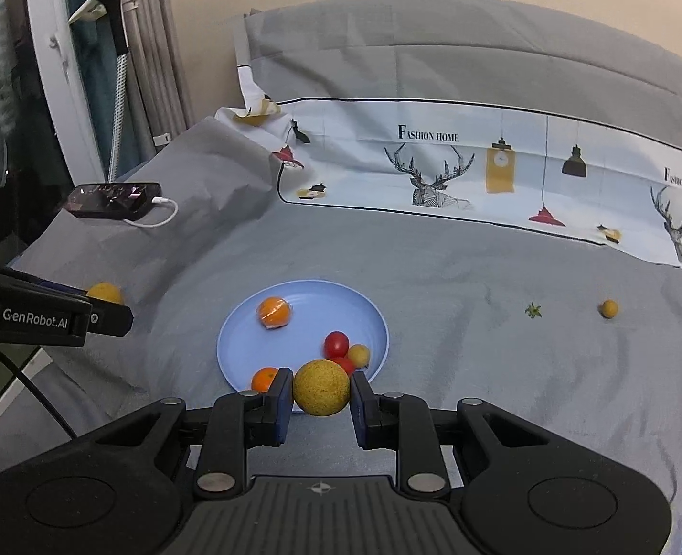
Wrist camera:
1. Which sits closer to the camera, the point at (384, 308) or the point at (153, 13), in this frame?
the point at (384, 308)
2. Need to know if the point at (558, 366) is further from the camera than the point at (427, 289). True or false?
false
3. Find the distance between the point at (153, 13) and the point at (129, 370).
105.8 cm
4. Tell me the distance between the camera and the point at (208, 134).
53.9 cm
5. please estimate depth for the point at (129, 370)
36.8 cm
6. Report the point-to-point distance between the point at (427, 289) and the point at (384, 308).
7.4 cm
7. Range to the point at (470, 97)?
63.8 cm
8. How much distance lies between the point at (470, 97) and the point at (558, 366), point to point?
54.5 cm
